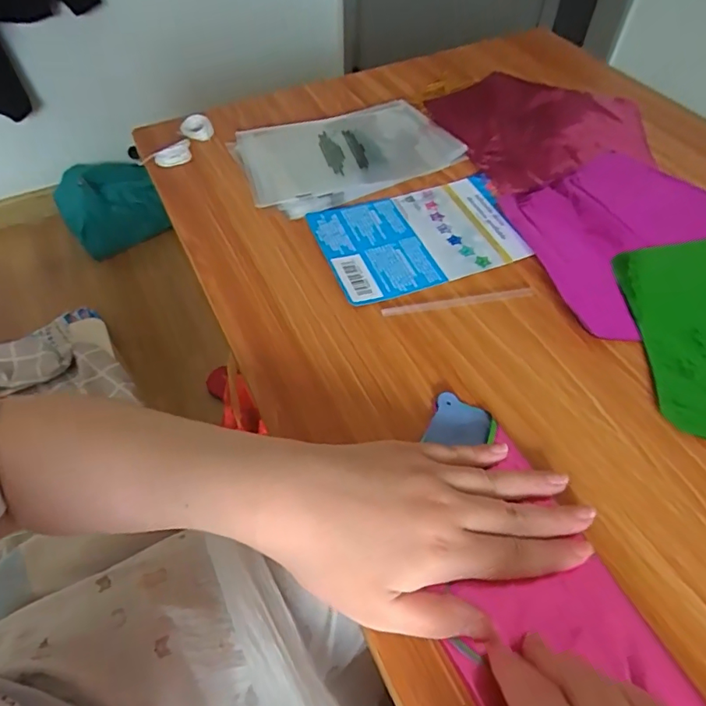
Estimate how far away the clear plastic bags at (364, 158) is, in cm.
49.3
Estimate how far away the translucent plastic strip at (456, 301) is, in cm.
37.8
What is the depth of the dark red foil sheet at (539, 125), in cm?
53.8
